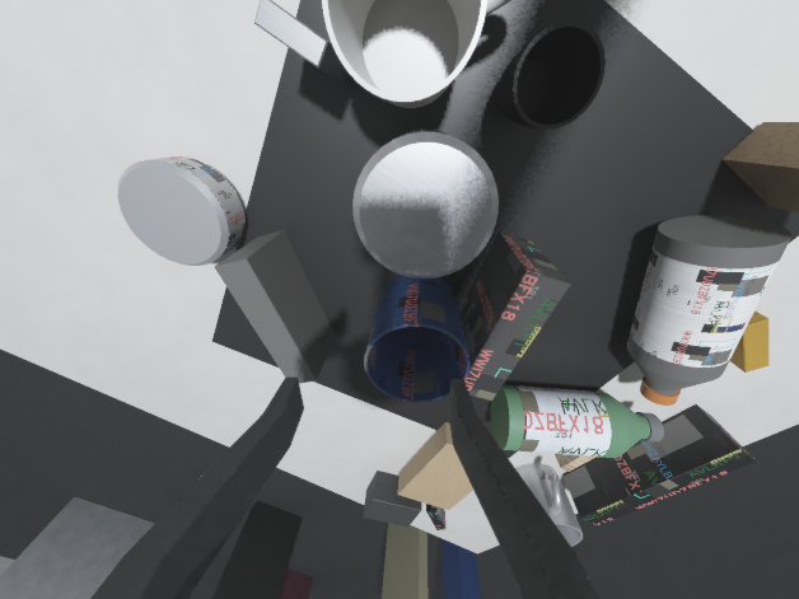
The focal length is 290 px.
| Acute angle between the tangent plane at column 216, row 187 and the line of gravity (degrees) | 1 deg |
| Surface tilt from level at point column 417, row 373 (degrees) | 89 deg |
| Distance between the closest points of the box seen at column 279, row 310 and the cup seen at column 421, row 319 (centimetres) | 6.0 cm |
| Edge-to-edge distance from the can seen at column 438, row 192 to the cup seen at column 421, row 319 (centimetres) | 4.2 cm |
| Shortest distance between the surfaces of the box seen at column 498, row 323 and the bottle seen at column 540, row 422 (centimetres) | 5.6 cm |
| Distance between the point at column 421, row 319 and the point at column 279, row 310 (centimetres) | 11.7 cm |
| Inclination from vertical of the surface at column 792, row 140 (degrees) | 0 deg |
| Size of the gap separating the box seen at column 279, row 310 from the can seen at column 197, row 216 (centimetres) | 1.1 cm |
